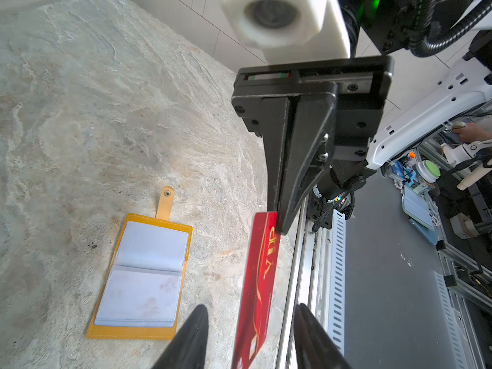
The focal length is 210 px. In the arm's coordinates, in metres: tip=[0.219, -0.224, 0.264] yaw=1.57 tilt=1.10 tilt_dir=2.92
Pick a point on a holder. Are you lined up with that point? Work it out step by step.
Holder: pixel (144, 274)
Spot straight below the gripper: (237, 318)
Offset right in the picture: about -0.058 m
Offset up in the picture: about 0.070 m
Picture right, in the arm's axes = (cos(yaw), sin(yaw)) = (cos(1.57), sin(1.57)) = (0.001, 1.000)
Picture up, in the arm's axes = (-sin(yaw), cos(yaw)) = (-1.000, 0.001)
Move = offset right * picture right + offset up * picture up = -0.058 * (0.001, 1.000) + 0.070 * (-1.000, 0.001) = (-0.070, -0.058) m
Target = tip + move = (0.219, -0.224) + (-0.070, -0.058) = (0.149, -0.282) m
Length of the move = sqrt((-0.070)^2 + (-0.058)^2) = 0.091 m
Lined up (within 0.02 m)? 0.091 >= 0.02, so no
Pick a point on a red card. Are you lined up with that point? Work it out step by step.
Red card: pixel (257, 281)
Spot straight below the gripper: (237, 318)
Offset right in the picture: about 0.006 m
Offset up in the picture: about 0.014 m
Picture right, in the arm's axes = (cos(yaw), sin(yaw)) = (cos(1.57), sin(1.57)) = (0.001, 1.000)
Picture up, in the arm's axes = (-sin(yaw), cos(yaw)) = (-1.000, 0.001)
Move = offset right * picture right + offset up * picture up = 0.006 * (0.001, 1.000) + 0.014 * (-1.000, 0.001) = (-0.014, 0.006) m
Target = tip + move = (0.219, -0.224) + (-0.014, 0.006) = (0.205, -0.218) m
Length of the move = sqrt((-0.014)^2 + 0.006^2) = 0.015 m
Lined up (within 0.02 m)? 0.015 < 0.02, so yes
